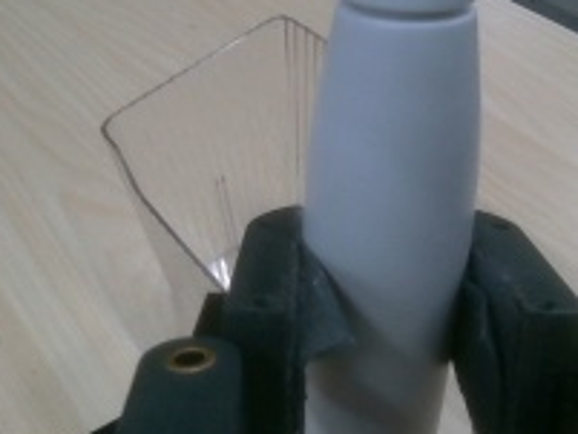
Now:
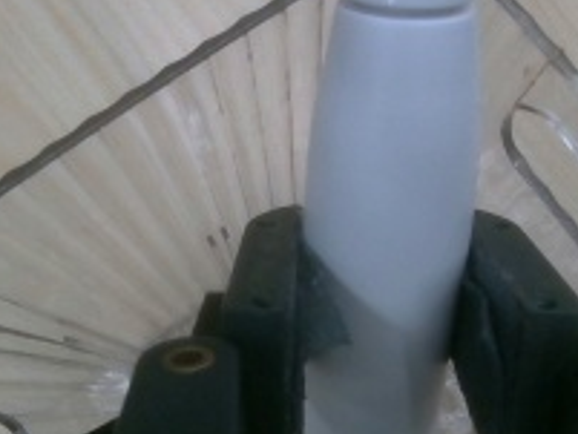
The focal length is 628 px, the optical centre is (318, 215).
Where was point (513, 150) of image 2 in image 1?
hidden
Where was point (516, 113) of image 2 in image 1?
hidden
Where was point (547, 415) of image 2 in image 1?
on the gripper
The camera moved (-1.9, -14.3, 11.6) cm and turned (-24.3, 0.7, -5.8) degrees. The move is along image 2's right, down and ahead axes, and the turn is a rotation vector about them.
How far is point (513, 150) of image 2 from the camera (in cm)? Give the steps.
Same point in image 1: hidden, so can't triangulate
Depth by eye: about 20.8 cm
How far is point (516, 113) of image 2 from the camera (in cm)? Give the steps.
Same point in image 1: hidden, so can't triangulate
Depth by eye: about 21.2 cm
